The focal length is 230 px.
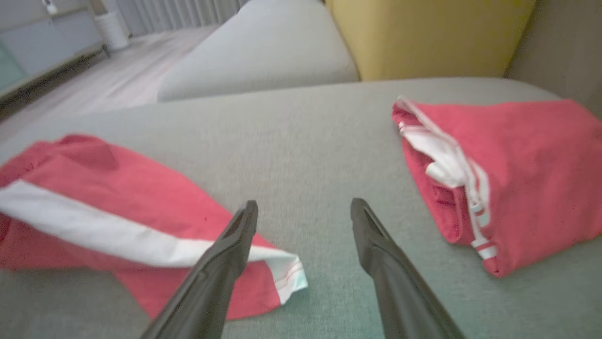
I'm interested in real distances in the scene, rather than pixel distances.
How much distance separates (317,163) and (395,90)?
0.717 feet

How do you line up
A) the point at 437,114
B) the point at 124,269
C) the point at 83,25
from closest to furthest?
the point at 124,269 → the point at 437,114 → the point at 83,25

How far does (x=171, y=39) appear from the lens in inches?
107.59

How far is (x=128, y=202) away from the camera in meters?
0.184

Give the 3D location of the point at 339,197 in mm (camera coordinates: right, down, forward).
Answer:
(36, 8, 217)

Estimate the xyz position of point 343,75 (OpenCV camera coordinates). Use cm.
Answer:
(10.6, -28.8, 58.9)

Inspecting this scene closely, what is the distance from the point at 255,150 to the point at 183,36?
340.2cm

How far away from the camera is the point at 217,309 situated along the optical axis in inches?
2.56

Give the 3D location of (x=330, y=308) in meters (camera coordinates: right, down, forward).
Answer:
(0.020, 0.084, 0.162)

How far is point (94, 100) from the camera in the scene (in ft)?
5.122

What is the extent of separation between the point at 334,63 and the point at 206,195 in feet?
1.737

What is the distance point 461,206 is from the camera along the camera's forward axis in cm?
18.0

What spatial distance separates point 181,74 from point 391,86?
55.7cm

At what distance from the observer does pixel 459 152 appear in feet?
0.633

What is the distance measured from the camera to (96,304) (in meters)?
0.179

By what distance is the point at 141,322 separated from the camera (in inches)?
6.61

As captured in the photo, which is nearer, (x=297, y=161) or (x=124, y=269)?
(x=124, y=269)

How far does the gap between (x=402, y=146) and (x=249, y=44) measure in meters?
0.643

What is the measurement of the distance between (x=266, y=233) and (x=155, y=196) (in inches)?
4.40

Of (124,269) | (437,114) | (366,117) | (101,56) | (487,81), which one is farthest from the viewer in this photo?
(101,56)

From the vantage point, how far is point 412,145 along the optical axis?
24.8cm

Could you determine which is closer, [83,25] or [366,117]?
[366,117]

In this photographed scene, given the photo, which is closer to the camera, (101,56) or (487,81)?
(487,81)
